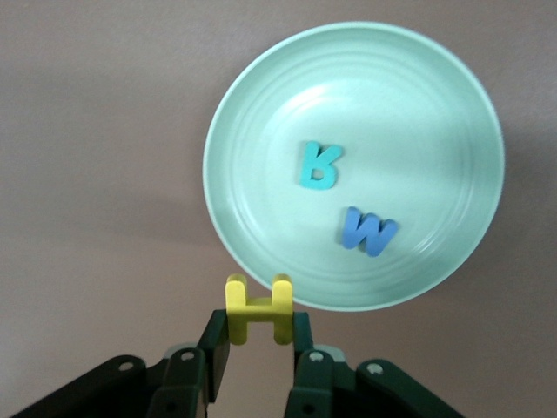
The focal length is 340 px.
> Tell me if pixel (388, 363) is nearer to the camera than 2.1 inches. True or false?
False.
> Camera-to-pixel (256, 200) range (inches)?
Roughly 10.4 inches.
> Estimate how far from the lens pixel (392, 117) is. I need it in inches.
Roughly 9.1 inches.
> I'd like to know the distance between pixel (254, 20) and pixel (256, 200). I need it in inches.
Roughly 5.0 inches.
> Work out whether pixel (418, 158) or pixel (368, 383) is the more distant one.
Pixel (418, 158).
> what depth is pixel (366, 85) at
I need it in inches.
Roughly 8.9 inches.
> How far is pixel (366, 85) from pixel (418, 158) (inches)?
Roughly 2.4 inches.
